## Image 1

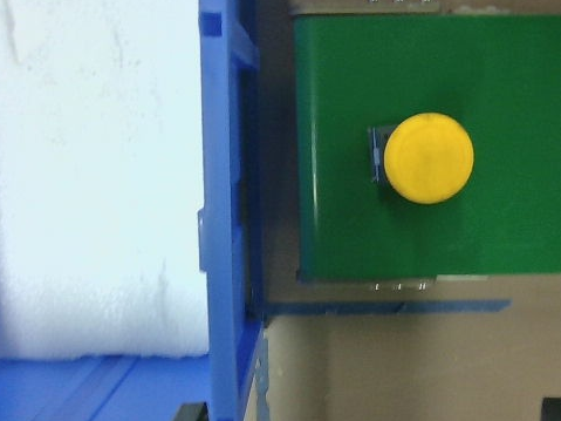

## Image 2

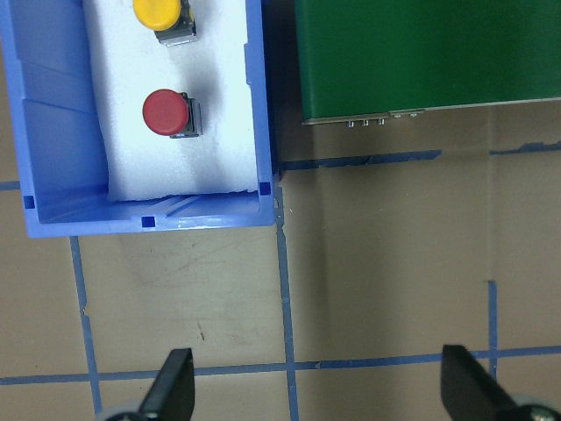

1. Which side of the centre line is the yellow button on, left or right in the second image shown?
left
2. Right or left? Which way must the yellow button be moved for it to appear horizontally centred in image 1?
left
